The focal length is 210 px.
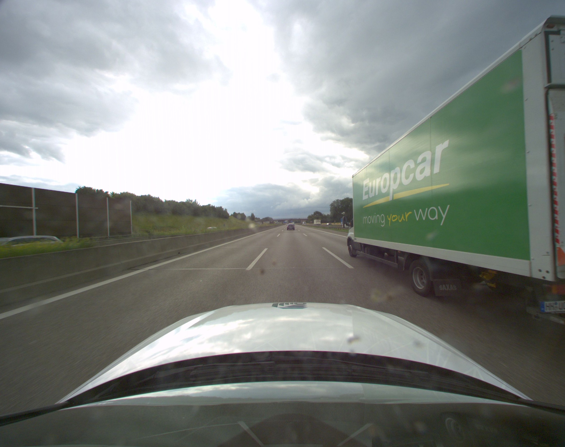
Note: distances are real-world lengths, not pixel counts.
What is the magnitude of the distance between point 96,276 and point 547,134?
9.41m

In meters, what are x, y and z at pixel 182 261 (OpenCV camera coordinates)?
(-4.38, 1.63, 8.94)

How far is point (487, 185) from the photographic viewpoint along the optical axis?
2665 mm

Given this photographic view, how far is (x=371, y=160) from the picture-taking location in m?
6.13

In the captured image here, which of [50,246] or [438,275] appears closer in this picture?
[438,275]

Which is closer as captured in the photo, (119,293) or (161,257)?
(119,293)

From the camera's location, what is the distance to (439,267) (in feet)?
12.4

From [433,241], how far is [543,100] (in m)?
2.20

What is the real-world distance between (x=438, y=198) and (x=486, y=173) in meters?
0.83

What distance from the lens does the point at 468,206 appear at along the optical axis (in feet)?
9.63

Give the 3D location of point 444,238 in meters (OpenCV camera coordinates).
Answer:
(2.54, 0.26, 3.39)

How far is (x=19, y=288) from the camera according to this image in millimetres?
4467

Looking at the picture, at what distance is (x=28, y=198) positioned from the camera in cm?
2571

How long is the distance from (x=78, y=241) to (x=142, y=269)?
75.4 inches

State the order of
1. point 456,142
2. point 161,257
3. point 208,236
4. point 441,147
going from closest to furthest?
point 456,142 → point 441,147 → point 161,257 → point 208,236

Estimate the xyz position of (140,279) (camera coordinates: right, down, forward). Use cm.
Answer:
(-414, 160, 601)

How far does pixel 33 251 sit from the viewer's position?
5053 millimetres

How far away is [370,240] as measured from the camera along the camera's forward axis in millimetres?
6447

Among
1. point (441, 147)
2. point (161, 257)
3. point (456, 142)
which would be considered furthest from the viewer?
point (161, 257)

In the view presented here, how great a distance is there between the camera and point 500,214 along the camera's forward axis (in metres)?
2.51

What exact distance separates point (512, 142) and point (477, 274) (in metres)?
1.73

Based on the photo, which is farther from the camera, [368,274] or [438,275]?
[368,274]

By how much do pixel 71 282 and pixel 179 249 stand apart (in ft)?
18.0
